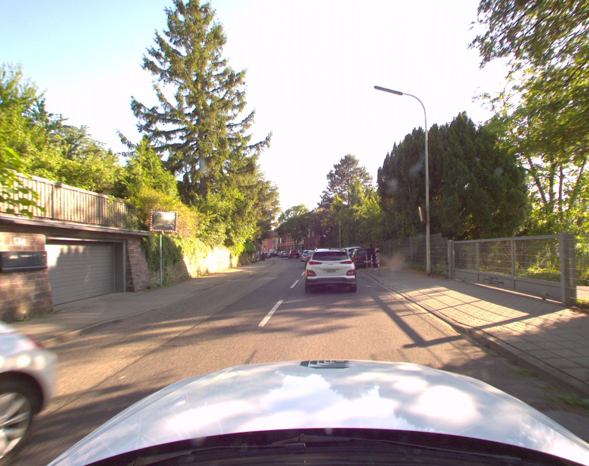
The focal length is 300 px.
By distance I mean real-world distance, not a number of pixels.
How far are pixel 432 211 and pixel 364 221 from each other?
16.8 metres

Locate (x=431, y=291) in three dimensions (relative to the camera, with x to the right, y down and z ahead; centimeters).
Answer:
(446, 188, 924)

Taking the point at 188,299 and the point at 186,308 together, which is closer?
the point at 186,308

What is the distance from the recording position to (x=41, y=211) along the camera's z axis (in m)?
8.81

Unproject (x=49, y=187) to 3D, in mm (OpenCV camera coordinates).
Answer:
(-6796, -1243, 9107)

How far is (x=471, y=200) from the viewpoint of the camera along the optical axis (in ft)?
44.2

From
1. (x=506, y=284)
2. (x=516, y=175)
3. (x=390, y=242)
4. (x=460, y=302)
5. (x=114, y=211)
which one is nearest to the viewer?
(x=460, y=302)

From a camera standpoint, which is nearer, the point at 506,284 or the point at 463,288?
the point at 506,284

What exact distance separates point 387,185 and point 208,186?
1418 centimetres

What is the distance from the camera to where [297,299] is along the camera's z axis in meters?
8.94

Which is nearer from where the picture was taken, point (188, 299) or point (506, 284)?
point (506, 284)

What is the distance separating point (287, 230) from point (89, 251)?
6107cm

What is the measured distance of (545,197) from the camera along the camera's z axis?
18.6m

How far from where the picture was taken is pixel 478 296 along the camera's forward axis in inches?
304

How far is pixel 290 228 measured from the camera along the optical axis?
71400 millimetres

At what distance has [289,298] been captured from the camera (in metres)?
9.31

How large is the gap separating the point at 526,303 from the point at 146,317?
30.2ft

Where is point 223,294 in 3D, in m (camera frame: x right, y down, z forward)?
(-2.58, 2.26, 11.30)

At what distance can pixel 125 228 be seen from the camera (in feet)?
41.0

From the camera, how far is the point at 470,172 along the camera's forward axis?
44.8 ft

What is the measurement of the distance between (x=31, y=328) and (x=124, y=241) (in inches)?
406

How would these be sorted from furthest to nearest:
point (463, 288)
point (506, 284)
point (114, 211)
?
point (114, 211)
point (463, 288)
point (506, 284)

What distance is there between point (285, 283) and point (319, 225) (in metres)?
47.4
